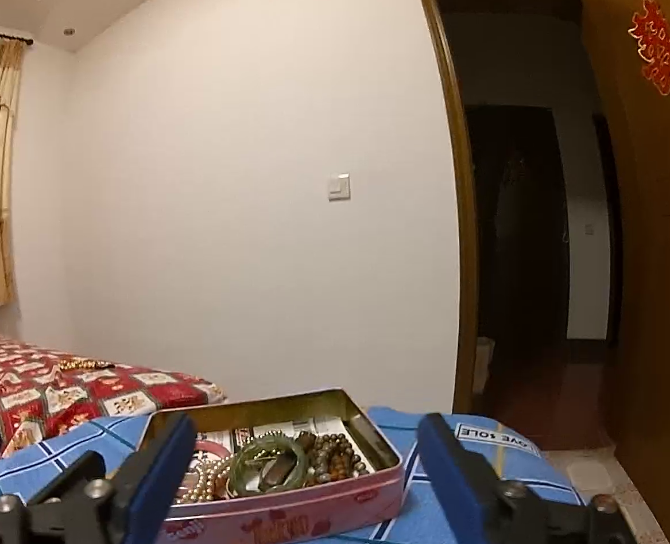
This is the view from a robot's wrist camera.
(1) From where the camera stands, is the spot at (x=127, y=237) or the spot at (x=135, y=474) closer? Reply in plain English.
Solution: That's the spot at (x=135, y=474).
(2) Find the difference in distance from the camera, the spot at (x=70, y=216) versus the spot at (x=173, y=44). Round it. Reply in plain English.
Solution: It's 0.3m farther away.
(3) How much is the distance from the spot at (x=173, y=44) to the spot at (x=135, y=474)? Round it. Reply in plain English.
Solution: roughly 2.1m
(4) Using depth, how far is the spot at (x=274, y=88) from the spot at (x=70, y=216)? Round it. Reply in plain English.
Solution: It comes to 1.5m.
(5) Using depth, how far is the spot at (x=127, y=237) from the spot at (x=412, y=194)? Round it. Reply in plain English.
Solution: That's roughly 1.4m.
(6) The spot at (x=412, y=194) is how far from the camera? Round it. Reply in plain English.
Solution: Looks like 1.2m.
